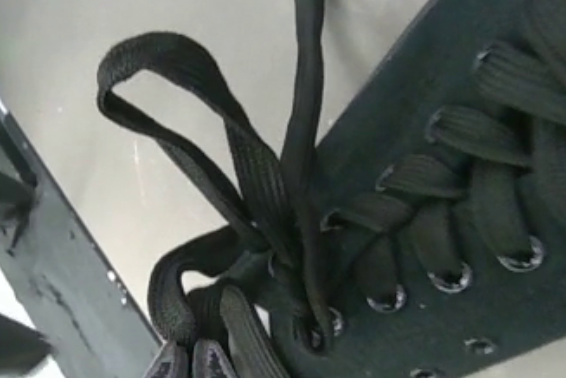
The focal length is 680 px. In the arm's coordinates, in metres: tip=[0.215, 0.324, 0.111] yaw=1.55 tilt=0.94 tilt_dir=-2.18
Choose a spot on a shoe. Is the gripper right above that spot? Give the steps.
Shoe: at (542, 165)
Spot straight below the gripper: (283, 313)
Error right in the image ≈ 0.048 m
Error up in the image ≈ 0.045 m
Image right, in the arm's axes = (cos(yaw), sin(yaw)) = (cos(1.55), sin(1.55)) = (0.021, 1.000)
Image up, in the arm's axes = (-sin(yaw), cos(yaw)) = (-1.000, 0.021)
Move = error right · image right + error up · image up = 0.048 · (0.021, 1.000) + 0.045 · (-1.000, 0.021) = (-0.044, 0.049) m
Target = tip + move = (0.215, 0.324) + (-0.044, 0.049) = (0.171, 0.373) m
Length of the move = √((-0.044)² + 0.049²) = 0.066 m
Lined up (within 0.02 m)? 0.066 ≥ 0.02, so no
